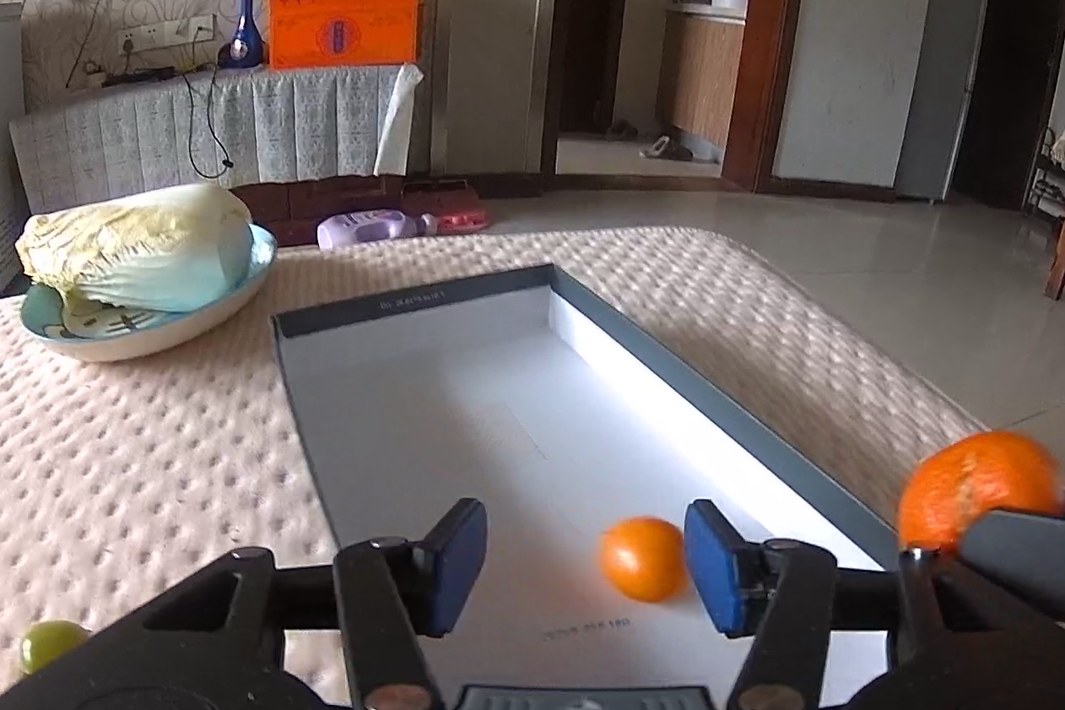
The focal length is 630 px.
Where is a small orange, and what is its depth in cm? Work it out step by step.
Pixel: (642, 557)
Endpoints: (636, 516), (646, 603)
Size in pixels = sqrt((646 - 636)^2 + (603 - 516)^2) = 88 px
Actual size: about 3.3 cm
Depth = focal length * actual size / size in pixels = 630 * 3.3 / 88 = 23.6 cm
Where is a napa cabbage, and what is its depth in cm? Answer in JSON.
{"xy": [142, 246], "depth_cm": 32.2}
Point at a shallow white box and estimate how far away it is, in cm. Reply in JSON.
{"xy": [453, 384], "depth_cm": 33.1}
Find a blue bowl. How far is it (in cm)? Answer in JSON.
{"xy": [168, 336], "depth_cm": 31.5}
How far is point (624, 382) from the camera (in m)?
0.339
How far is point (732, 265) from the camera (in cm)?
52.5
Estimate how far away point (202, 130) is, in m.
1.351
